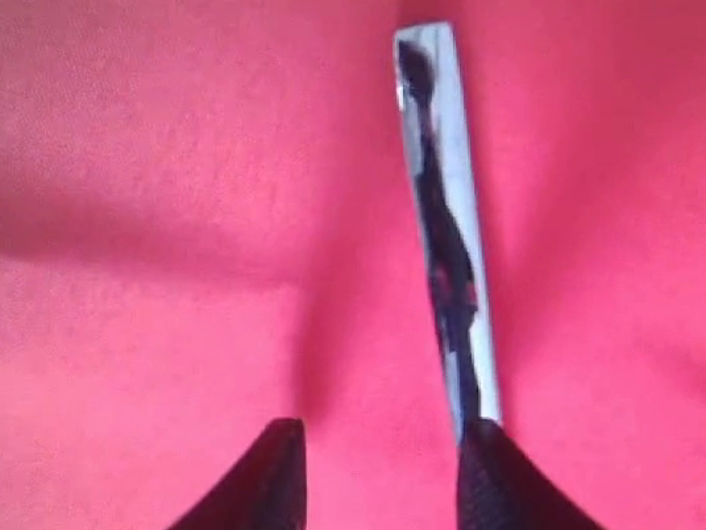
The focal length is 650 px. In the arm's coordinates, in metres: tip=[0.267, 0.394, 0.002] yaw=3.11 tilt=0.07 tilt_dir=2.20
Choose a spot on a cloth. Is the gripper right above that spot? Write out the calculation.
Cloth: pixel (192, 259)
Where the gripper would land: (384, 430)
Gap right in the picture ≈ -0.035 m
Gap up in the picture ≈ 0.036 m
Picture right, in the arm's axes = (cos(yaw), sin(yaw)) = (cos(3.11), sin(3.11)) = (-1.000, 0.032)
Picture up, in the arm's axes = (-sin(yaw), cos(yaw)) = (-0.032, -1.000)
Move = gap right · picture right + gap up · picture up = -0.035 · (-1.000, 0.032) + 0.036 · (-0.032, -1.000) = (0.034, -0.037) m
Goal = tip + move = (0.267, 0.394) + (0.034, -0.037) = (0.301, 0.357) m
Length of the move = √(0.034² + (-0.037)²) = 0.050 m
Lined up (within 0.02 m)? 0.050 ≥ 0.02, so no
